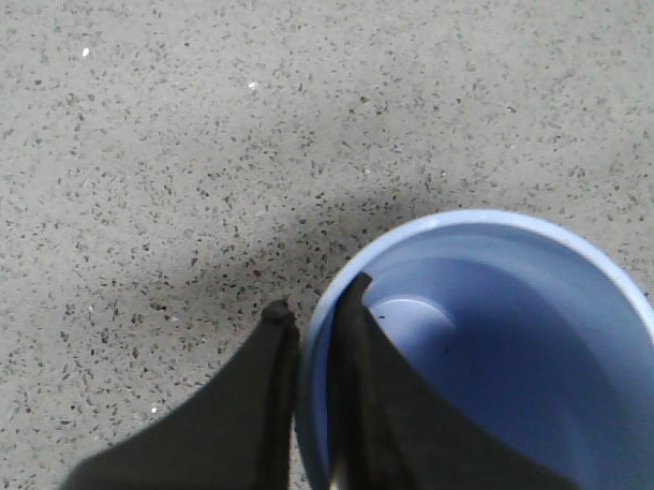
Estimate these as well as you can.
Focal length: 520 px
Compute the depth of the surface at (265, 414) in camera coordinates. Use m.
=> 0.075 m
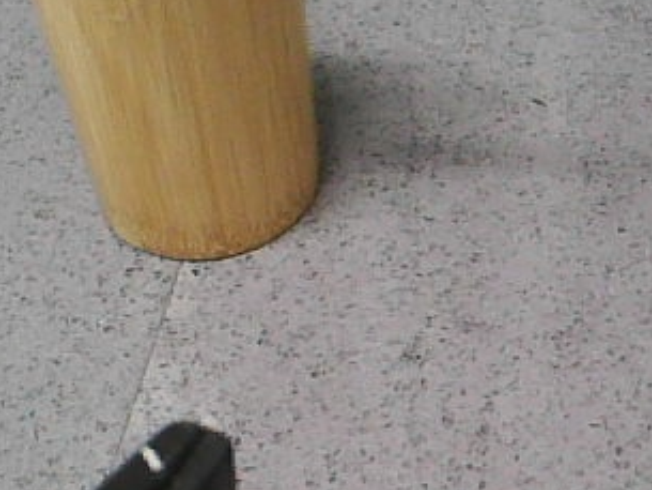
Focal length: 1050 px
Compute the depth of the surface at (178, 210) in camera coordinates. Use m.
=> 0.360 m
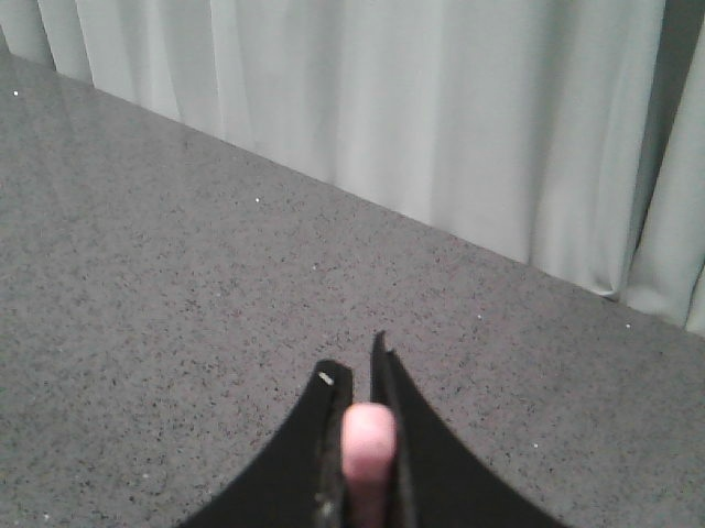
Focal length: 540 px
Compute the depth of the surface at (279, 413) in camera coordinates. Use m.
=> 0.401 m
